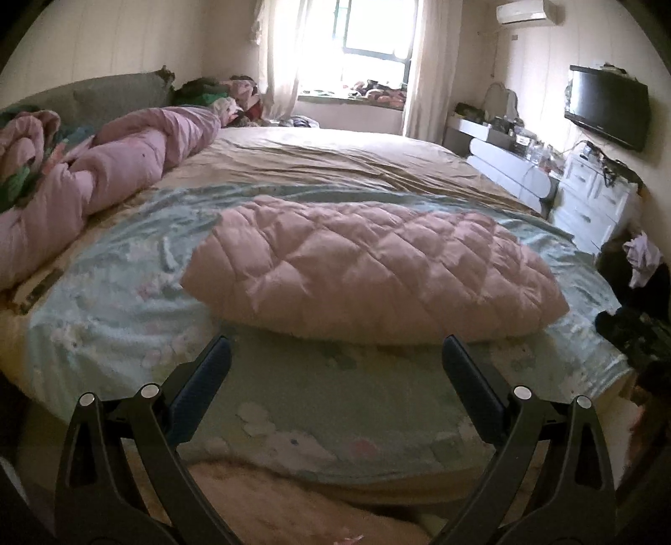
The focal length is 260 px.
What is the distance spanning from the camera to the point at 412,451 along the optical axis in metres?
0.219

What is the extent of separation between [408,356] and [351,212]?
23.4cm

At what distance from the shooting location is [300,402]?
0.822 feet

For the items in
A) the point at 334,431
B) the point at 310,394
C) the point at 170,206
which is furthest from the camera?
the point at 170,206

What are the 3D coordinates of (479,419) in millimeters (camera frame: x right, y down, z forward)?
(52, 54, 70)

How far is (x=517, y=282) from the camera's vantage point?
335 mm

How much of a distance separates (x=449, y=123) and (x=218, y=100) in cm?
249.7

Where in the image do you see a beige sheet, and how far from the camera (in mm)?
[327,155], 1037 mm

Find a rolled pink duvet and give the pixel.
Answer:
(105,180)

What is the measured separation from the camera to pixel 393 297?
11.03 inches

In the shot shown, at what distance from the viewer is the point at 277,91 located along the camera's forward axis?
2186mm

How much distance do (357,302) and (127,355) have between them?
31.2cm

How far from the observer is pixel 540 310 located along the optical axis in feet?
0.978

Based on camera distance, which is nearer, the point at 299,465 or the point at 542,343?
the point at 299,465

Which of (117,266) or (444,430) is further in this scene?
(117,266)

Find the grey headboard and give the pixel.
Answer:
(105, 92)

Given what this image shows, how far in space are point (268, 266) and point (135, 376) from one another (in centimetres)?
22.6

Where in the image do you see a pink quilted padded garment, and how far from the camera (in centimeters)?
[369, 268], 29.0 centimeters

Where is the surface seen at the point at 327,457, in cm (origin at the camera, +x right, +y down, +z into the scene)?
(-0.8, 19.1, 20.9)

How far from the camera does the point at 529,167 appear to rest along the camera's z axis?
1.388 metres

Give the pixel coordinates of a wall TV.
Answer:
(604,105)

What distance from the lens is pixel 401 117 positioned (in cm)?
260.3
